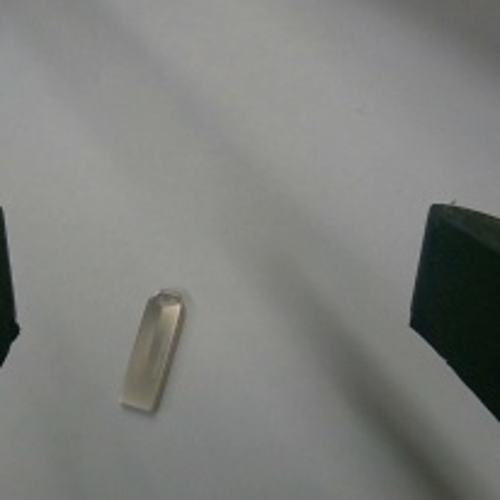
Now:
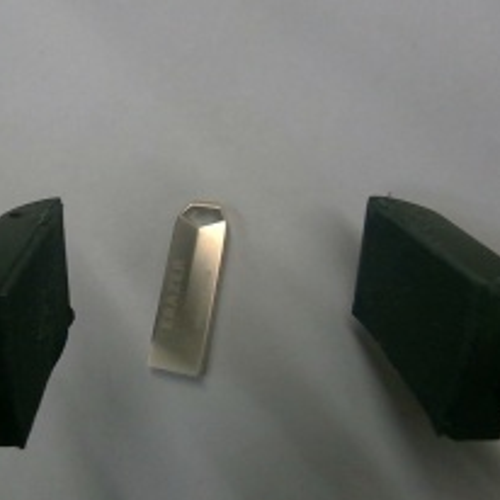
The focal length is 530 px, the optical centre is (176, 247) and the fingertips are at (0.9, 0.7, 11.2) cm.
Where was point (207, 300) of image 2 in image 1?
[162, 356]
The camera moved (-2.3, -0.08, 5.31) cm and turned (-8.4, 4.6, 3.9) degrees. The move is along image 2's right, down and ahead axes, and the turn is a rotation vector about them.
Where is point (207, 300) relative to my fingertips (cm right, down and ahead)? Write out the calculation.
Match in image 1: (162, 356)
Lens distortion: small
With the camera's turn undone = (162, 356) rotated by (8.4, -4.6, -3.9) degrees = (125, 279)
Disparity in x = 125 − 207 = -82 px
Pixels from centre = 125 − 176 = -51 px
Depth = (focal length × move right − pixels from centre × move ahead) ÷ disparity = (530 × (-2.3) − (-51) × 5.31) ÷ (-82) = (-1219 − (-270.81)) ÷ (-82) = -948.19 ÷ (-82) = 11.6 cm
Right of the camera = (x − centre x) × depth ÷ focal length = (207 − 176) × 11.6 ÷ 530 = 0.7 cm
Down from the camera = (y − centre y) × depth ÷ focal length = (300 − 247) × 11.6 ÷ 530 = 1.2 cm
From the fingertips = (right, down, depth) − fingertips = (0.7, 1.2, 11.6) − (0.9, 0.7, 11.2) = (-0.2, 0.5, 0.4) cm
Between the fingers? yes
